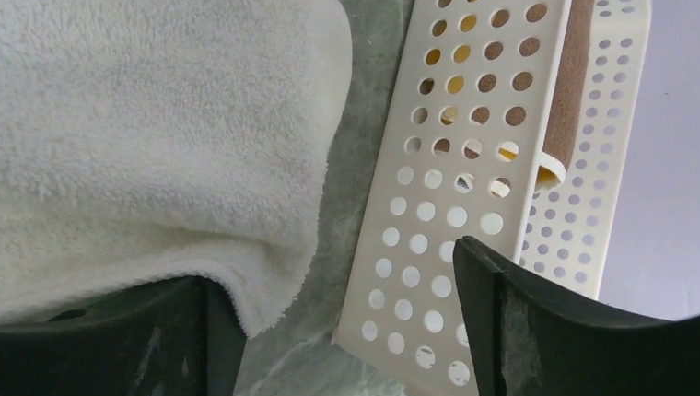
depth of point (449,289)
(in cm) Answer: Approx. 15.8 centimetres.
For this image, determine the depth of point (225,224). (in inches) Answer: Approx. 4.5 inches.
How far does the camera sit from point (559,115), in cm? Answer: Approx. 18.8 centimetres.
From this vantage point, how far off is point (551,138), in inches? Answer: Approx. 7.3 inches.
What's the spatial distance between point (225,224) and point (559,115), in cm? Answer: Approx. 16.2 centimetres.
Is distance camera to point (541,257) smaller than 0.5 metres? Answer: Yes.
